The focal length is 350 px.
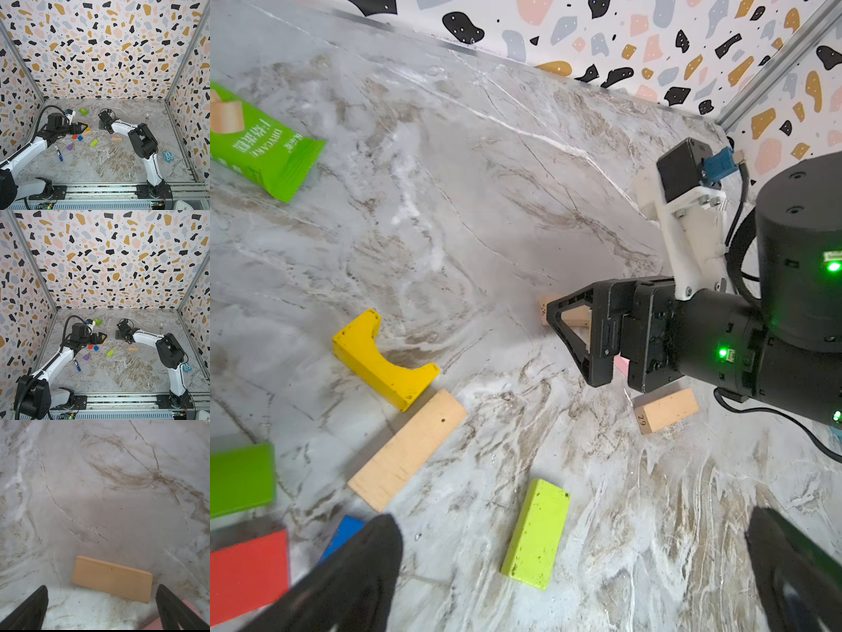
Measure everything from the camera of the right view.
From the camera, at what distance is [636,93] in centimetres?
59.8

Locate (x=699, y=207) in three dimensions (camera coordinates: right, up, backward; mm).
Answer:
(114, 66, -220)

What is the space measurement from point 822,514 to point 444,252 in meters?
0.528

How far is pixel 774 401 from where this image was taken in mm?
178

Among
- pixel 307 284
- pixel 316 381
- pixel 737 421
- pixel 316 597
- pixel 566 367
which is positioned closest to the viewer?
pixel 316 597

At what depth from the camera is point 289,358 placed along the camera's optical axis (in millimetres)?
244

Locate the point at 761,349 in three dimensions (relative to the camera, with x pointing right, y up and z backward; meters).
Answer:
(0.129, -0.017, -0.177)

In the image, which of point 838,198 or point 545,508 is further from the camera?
point 545,508

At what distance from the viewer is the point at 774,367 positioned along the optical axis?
0.171m

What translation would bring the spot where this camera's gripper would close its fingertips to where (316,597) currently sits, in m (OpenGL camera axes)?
(-0.052, 0.005, 0.020)

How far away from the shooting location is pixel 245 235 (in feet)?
0.861

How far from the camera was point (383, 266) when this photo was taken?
0.291m

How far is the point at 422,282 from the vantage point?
0.980ft

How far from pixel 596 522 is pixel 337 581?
24.8 cm

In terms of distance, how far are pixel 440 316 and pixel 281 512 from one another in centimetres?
14.5

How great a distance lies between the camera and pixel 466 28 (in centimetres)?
44.3

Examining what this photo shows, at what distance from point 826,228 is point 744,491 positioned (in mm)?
346

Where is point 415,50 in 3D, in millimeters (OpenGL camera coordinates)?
(-108, 251, -393)

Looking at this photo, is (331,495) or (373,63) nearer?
(331,495)

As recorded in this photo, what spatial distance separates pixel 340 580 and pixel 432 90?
404 millimetres

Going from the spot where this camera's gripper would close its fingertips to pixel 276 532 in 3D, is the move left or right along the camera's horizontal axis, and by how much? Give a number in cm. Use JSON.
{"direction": "left", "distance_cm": 13.8}

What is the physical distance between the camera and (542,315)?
13.00 inches

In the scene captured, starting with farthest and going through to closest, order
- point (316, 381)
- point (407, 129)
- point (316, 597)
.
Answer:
point (407, 129) > point (316, 381) > point (316, 597)

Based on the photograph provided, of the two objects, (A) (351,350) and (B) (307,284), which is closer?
(A) (351,350)

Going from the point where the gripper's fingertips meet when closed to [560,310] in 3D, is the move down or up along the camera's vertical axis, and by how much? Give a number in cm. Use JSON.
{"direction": "up", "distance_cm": 5.8}

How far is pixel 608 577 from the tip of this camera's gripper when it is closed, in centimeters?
22.7
